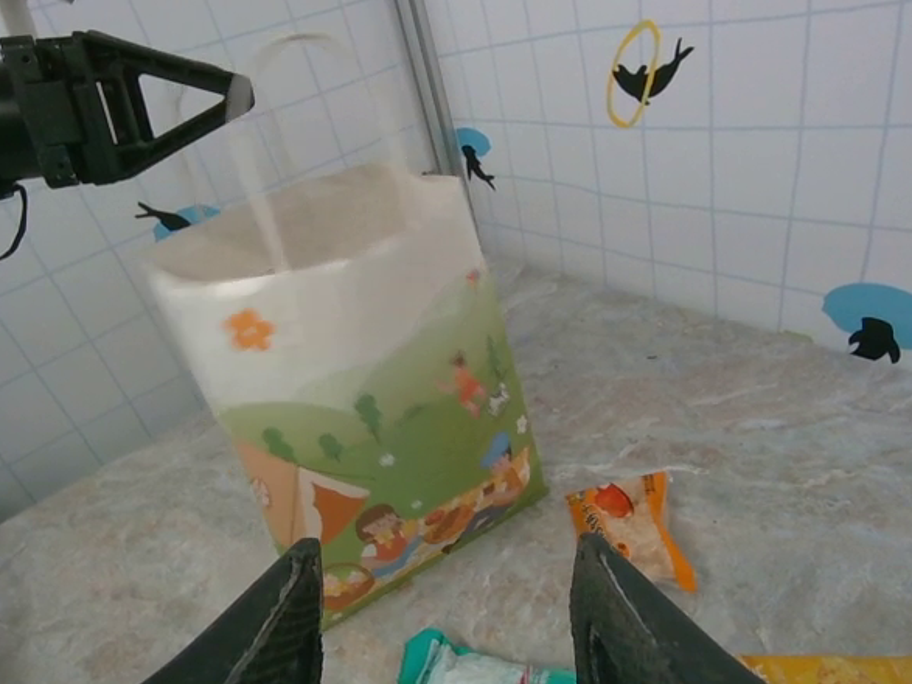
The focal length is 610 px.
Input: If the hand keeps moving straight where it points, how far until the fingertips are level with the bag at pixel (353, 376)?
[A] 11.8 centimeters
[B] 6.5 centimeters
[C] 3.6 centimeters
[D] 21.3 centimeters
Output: [D] 21.3 centimeters
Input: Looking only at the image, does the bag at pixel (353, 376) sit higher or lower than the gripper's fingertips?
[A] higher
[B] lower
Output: [A] higher
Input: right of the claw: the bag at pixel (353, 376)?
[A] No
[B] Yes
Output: [A] No
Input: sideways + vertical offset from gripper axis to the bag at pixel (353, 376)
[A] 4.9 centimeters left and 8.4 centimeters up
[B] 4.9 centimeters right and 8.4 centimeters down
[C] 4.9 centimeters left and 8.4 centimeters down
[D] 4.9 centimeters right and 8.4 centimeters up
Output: [C] 4.9 centimeters left and 8.4 centimeters down
